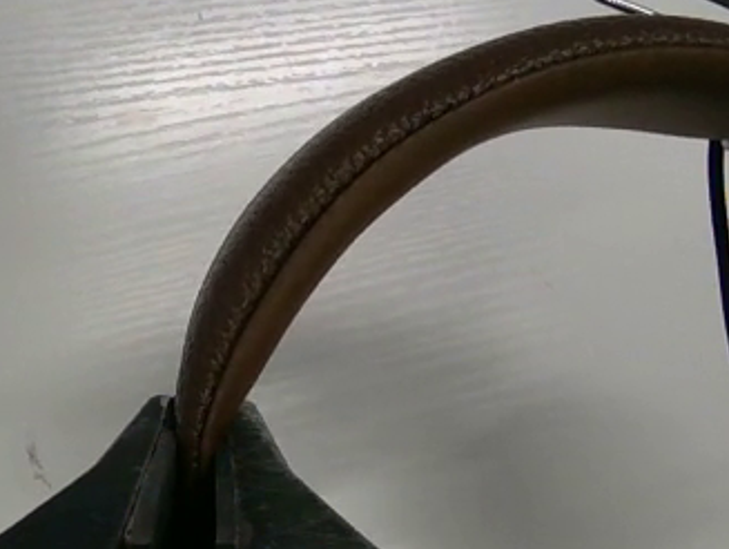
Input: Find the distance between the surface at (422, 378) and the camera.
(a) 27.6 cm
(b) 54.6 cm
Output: (a)
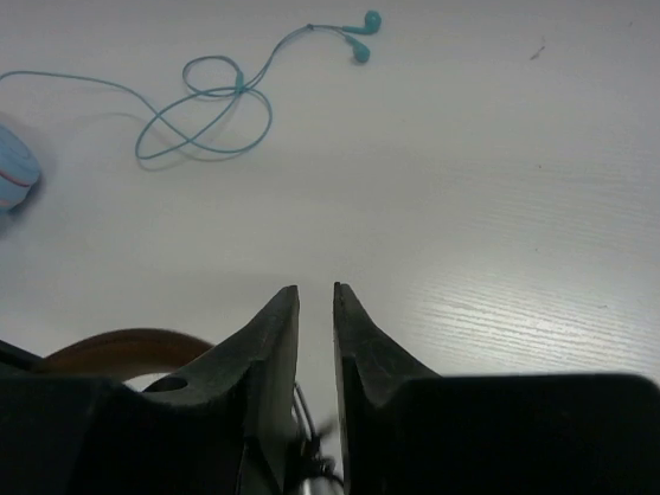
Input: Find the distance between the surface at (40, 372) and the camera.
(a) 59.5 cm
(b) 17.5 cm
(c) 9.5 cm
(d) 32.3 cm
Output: (b)
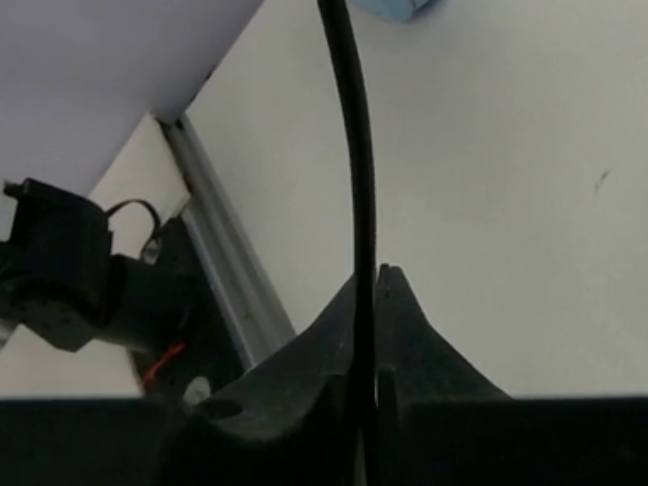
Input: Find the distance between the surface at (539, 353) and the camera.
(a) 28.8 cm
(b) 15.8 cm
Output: (a)
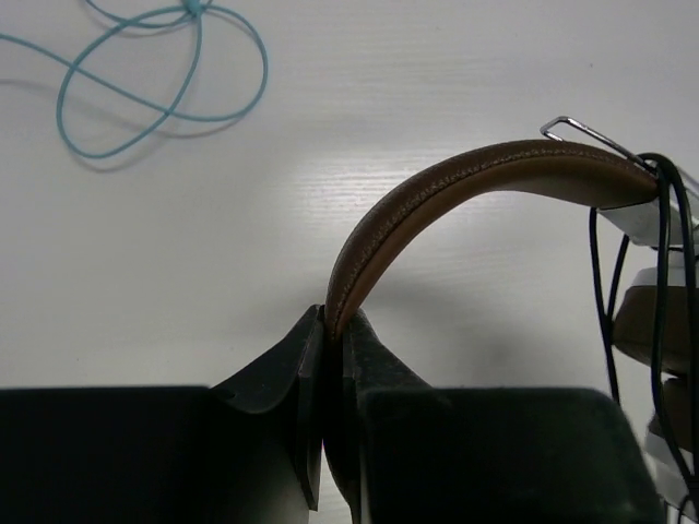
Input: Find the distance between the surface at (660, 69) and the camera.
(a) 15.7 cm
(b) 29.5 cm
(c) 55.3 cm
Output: (b)
